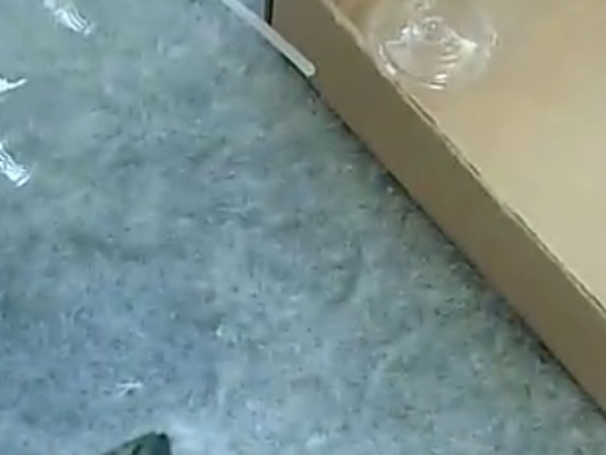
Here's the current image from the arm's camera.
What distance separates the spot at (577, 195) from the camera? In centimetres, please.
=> 24.7 cm
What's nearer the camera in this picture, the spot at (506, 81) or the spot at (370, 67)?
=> the spot at (370, 67)
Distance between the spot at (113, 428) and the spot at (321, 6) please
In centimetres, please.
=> 11.5 cm
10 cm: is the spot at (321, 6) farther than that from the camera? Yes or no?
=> yes
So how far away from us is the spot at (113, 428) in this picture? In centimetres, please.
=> 21.5 cm
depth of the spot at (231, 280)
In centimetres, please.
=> 23.2 cm
